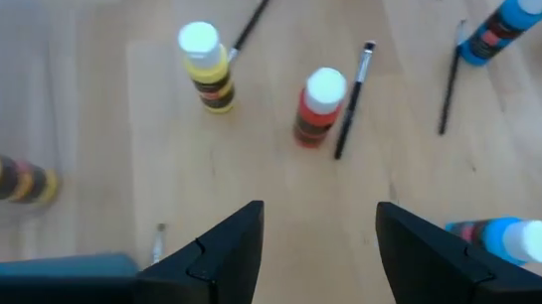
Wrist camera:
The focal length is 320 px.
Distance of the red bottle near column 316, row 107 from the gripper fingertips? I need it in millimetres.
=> 129
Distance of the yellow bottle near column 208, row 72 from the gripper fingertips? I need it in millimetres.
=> 172
